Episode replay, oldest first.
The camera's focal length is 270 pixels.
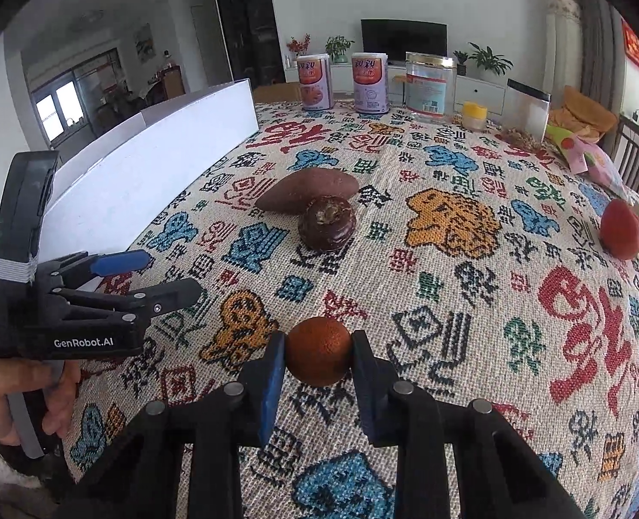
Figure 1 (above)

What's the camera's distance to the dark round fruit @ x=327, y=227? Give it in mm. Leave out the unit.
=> 185
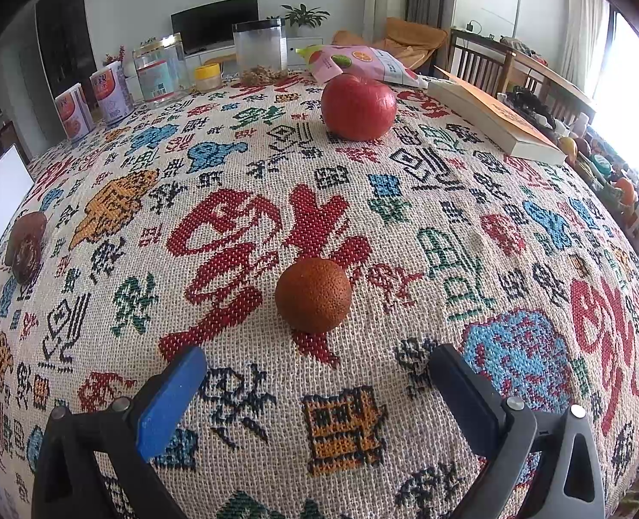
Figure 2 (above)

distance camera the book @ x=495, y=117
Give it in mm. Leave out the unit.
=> 241
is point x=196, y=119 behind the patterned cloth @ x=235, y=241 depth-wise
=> Yes.
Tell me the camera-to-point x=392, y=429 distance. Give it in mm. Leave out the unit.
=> 89
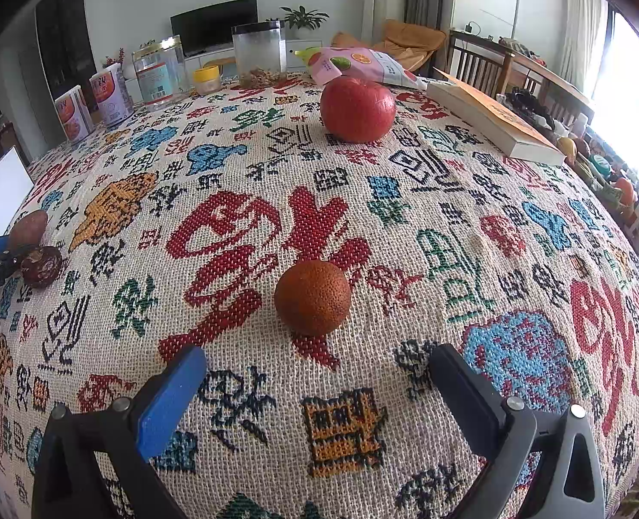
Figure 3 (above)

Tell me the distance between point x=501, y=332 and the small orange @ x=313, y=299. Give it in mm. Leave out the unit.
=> 103
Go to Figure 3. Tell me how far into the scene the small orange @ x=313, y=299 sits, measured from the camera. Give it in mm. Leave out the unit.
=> 102
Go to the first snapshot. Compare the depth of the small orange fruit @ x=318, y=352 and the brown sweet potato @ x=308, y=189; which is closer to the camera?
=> small orange fruit
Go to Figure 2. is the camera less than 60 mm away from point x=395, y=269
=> No.
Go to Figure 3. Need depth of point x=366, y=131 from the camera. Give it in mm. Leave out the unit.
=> 205
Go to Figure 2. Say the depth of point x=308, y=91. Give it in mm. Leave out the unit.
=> 319
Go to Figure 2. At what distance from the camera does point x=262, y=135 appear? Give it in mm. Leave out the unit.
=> 228
